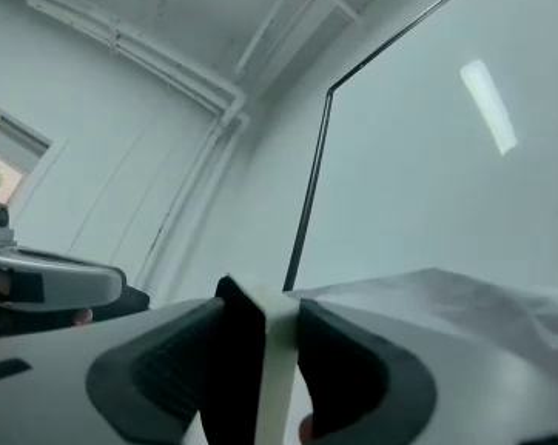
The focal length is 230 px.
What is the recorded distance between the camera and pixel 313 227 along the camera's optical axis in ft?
1.007

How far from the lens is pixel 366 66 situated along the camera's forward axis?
0.355 metres

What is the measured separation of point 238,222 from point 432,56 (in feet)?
5.089

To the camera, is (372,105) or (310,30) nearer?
(372,105)

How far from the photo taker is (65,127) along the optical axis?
1.347 meters

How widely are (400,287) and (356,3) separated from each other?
2.234 m

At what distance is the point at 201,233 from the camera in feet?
6.083

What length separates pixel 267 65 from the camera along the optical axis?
196.2 cm

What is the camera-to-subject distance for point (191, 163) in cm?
190.0

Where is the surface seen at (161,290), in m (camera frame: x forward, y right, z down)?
(1.616, -0.869, 0.528)

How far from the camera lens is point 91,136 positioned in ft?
4.804

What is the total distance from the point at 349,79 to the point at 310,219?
0.296 meters

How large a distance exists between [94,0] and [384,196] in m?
3.570

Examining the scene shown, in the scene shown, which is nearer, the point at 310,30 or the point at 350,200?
the point at 350,200

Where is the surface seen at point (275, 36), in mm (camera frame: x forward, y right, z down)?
(1811, -10, -1777)

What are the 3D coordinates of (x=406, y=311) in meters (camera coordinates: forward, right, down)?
(0.141, 0.082, 0.059)

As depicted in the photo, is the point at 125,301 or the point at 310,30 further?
the point at 310,30

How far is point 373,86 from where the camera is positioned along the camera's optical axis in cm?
31.0

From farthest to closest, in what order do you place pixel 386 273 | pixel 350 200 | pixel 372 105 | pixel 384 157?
pixel 372 105, pixel 350 200, pixel 384 157, pixel 386 273

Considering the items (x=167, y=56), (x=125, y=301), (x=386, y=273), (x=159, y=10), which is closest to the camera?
(x=386, y=273)

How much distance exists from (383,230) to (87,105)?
2.339 m

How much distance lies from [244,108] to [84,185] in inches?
67.80

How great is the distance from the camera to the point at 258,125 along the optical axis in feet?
7.651
